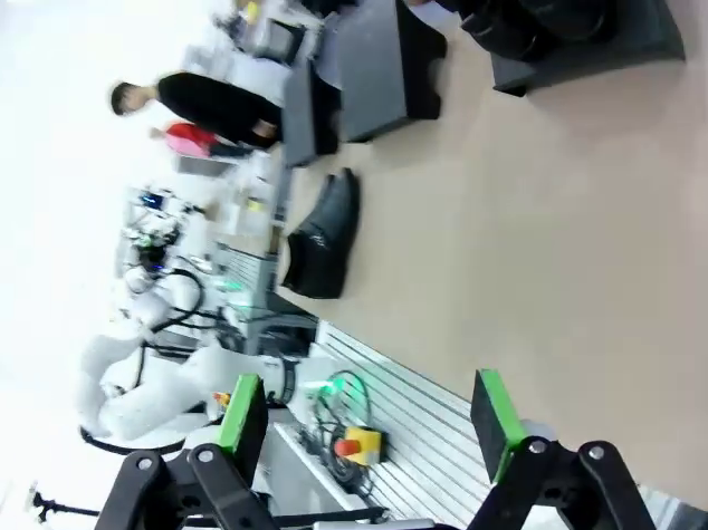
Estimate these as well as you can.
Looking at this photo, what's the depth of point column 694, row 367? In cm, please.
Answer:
23.2 cm
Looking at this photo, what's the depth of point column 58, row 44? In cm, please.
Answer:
366.7 cm
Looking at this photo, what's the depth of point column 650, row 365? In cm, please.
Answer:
27.0 cm
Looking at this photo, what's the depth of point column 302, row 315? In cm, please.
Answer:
222.2 cm
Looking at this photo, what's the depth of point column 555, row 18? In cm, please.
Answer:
26.1 cm
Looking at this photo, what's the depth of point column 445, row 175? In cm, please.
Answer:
56.9 cm
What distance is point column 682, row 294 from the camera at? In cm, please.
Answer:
25.4 cm
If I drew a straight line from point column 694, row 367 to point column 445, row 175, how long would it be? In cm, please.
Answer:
42.1 cm
